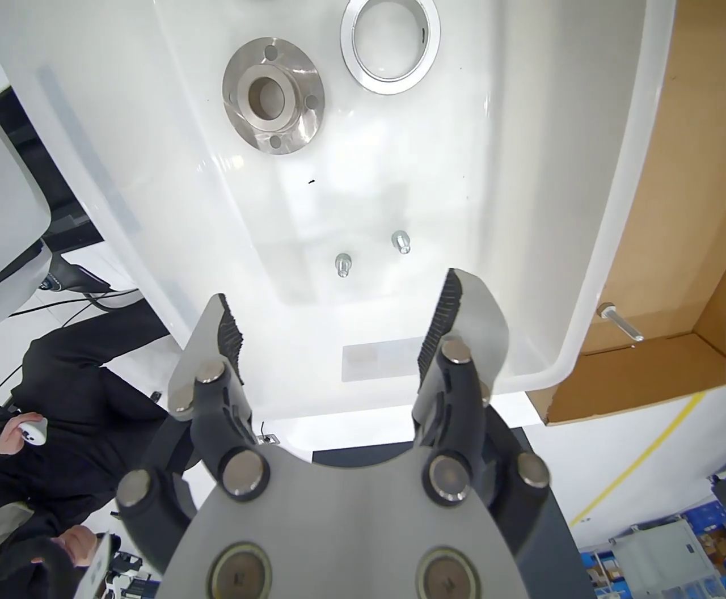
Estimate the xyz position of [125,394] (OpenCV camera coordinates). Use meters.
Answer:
(-0.705, 0.323, 0.854)

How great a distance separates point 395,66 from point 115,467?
118.9 centimetres

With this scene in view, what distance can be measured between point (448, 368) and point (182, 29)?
0.207m

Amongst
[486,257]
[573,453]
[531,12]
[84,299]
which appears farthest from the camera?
[573,453]

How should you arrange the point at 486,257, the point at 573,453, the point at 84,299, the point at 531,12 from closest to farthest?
1. the point at 531,12
2. the point at 486,257
3. the point at 84,299
4. the point at 573,453

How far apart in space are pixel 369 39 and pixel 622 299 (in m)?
0.292

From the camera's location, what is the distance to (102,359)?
775mm

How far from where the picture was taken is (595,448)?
1.945m

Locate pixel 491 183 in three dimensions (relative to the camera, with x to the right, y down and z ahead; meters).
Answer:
(0.097, -0.074, 0.177)

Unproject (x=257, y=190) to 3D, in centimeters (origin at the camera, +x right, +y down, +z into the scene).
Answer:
(-6.1, -7.0, 18.5)

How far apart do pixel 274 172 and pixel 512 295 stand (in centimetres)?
21.2

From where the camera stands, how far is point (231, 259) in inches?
8.53

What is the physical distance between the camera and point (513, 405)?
1.068 feet

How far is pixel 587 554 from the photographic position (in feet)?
13.354

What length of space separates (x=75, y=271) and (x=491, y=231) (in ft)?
2.825

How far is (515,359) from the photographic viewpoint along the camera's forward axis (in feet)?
0.528

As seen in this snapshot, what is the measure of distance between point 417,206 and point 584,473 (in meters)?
3.364

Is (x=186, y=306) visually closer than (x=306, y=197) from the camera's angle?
Yes

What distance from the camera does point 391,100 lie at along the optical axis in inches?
5.98

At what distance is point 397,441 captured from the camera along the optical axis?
379 mm

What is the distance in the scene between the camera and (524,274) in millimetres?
215

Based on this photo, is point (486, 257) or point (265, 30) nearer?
point (265, 30)

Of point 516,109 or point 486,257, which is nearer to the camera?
point 516,109
